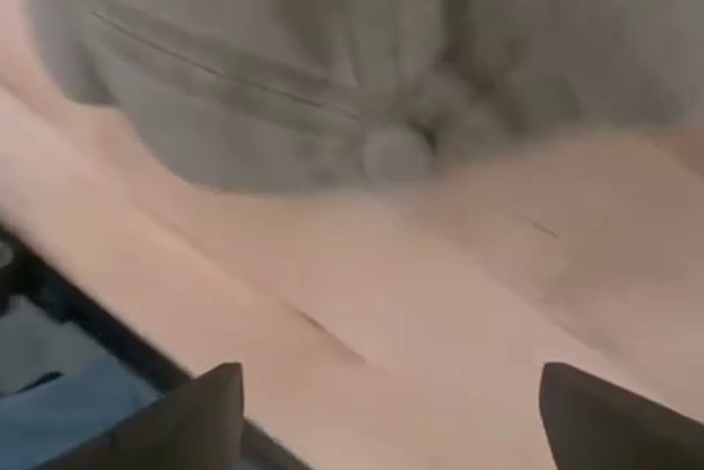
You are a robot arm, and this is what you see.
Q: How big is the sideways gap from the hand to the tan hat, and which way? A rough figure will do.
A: 25mm to the left, more or less.
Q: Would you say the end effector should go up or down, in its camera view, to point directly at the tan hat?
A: Shift up, then it points at the tan hat.
